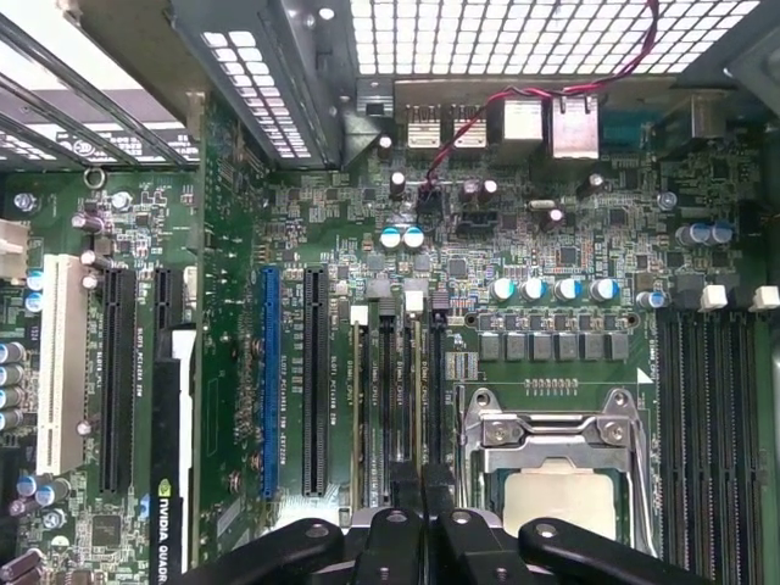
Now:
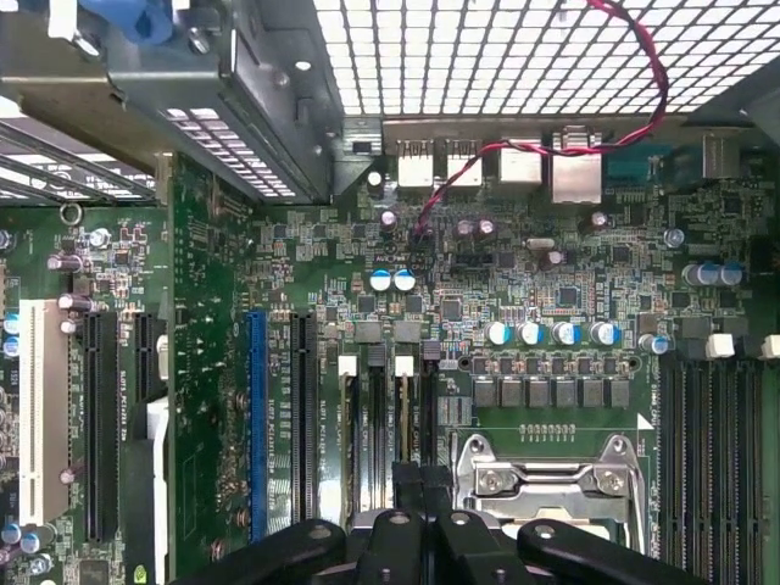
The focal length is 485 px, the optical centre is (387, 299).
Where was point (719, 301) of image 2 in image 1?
[711, 260]
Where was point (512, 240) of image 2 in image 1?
[514, 203]
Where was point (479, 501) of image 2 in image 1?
[487, 452]
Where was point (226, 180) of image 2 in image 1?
[249, 131]
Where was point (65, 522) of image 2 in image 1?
[79, 477]
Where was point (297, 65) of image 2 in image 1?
[321, 13]
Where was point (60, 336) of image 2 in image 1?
[81, 293]
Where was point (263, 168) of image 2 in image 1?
[285, 117]
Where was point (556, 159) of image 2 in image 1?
[555, 116]
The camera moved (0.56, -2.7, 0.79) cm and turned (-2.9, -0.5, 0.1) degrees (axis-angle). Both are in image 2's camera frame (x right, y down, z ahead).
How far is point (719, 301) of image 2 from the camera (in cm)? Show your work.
Same point in image 1: (711, 260)
Lens distortion: small
With the camera's turn undone = (711, 260) rotated by (2.9, 0.5, -0.1) degrees = (719, 234)
Shift in y = 234 - 301 = -67 px
Pixels from centre = 234 - 299 = -65 px
Depth = (focal length * move down - pixels from centre * move ahead) / shift = (485 * (-2.7) - (-65) * 0.79) / (-67) = (-1309.5 - (-51.35)) / (-67) = -1258.15 / (-67) = 18.8 cm
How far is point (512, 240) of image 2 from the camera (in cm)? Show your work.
Same point in image 1: (514, 203)
Lens distortion: small
With the camera's turn undone = (514, 203) rotated by (2.9, 0.5, -0.1) degrees = (520, 177)
Shift in y = 177 - 240 = -63 px
Pixels from centre = 177 - 299 = -122 px
Depth = (focal length * move down - pixels from centre * move ahead) / shift = (485 * (-2.7) - (-122) * 0.79) / (-63) = (-1309.5 - (-96.38)) / (-63) = -1213.12 / (-63) = 19.3 cm
